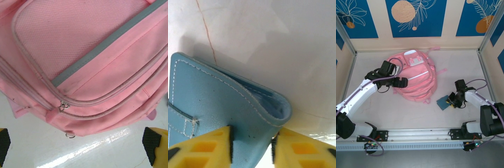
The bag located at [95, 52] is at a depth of 0.16 meters.
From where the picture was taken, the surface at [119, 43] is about 0.17 meters away.
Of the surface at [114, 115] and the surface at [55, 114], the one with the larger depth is the surface at [114, 115].
